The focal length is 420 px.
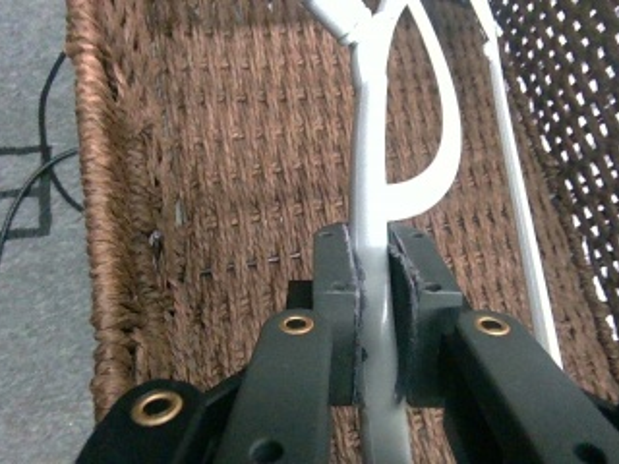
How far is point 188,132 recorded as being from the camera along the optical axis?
0.805 feet

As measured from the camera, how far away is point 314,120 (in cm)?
26.2

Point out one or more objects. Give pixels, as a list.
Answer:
- pale grey plastic coat hanger [372, 194]

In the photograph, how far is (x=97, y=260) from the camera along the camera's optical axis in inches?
4.31

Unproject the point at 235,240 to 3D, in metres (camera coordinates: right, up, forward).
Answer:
(-0.040, -0.005, 0.229)

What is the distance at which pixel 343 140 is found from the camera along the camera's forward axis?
10.30 inches

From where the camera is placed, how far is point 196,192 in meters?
0.235

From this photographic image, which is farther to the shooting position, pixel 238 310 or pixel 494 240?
pixel 494 240

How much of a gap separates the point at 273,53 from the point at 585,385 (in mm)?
279

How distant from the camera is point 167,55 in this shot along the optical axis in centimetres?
26.0

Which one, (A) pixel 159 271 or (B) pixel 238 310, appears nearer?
(A) pixel 159 271

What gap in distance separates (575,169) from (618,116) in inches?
1.61

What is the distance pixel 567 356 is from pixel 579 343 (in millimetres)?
13

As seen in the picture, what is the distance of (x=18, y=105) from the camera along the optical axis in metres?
0.931

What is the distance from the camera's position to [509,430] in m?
0.052

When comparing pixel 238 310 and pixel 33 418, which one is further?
pixel 33 418

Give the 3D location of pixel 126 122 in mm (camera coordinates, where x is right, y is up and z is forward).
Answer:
(-67, 40, 157)

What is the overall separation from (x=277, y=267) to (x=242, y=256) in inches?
0.77
